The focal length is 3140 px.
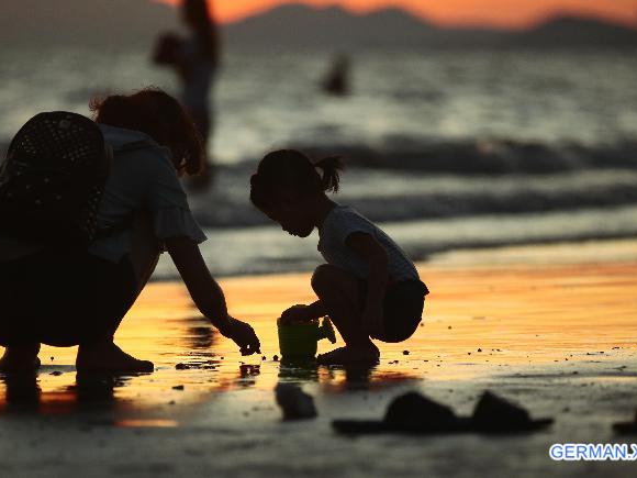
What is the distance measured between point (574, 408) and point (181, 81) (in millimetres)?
26496

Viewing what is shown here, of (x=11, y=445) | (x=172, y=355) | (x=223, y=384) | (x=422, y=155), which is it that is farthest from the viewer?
(x=422, y=155)

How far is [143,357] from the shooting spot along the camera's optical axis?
13.6m

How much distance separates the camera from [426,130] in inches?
3022

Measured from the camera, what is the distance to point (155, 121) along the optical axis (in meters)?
12.3

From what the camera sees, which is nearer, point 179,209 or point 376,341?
point 179,209

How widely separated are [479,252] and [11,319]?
14.6 meters

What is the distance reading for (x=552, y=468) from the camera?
8.03 m

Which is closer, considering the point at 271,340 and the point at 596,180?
the point at 271,340

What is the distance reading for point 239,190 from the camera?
134ft

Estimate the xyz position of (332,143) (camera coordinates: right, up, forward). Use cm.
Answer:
(29, 204, 6707)

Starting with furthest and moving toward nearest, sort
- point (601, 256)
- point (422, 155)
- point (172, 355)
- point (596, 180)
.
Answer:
point (422, 155) > point (596, 180) > point (601, 256) > point (172, 355)

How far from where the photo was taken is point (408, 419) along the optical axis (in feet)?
29.7

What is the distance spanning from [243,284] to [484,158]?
3707 centimetres

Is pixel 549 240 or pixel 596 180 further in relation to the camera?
pixel 596 180

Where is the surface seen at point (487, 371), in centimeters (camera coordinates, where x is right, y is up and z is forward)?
(64, -51, 1203)

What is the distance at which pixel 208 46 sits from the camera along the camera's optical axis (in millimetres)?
35619

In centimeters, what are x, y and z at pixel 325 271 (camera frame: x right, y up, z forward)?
(3, -14, 1291)

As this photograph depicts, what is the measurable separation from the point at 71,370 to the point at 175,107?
3.81 ft

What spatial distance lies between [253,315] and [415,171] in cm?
3740

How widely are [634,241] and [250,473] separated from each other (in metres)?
20.5

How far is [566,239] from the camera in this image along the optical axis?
95.2ft

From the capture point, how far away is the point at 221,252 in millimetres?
26308
